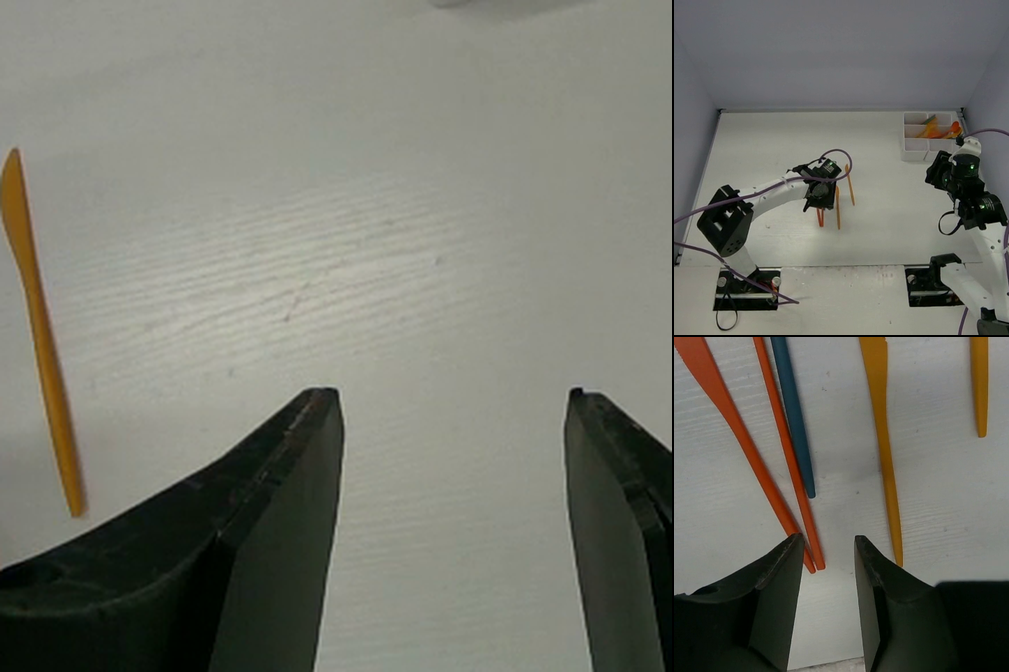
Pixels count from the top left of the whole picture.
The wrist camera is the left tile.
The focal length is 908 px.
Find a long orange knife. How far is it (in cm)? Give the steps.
Location: (39, 333)
Endpoints: (5, 159), (76, 515)
Size in pixels = sqrt((76 - 5)^2 + (515 - 159)^2) = 363 px
Real size ≈ 18.4 cm
Depth = focal length * real size / size in pixels = 908 * 18.4 / 363 = 46.0 cm
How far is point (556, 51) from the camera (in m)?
0.40
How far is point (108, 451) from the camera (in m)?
0.42
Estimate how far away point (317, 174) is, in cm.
41.7
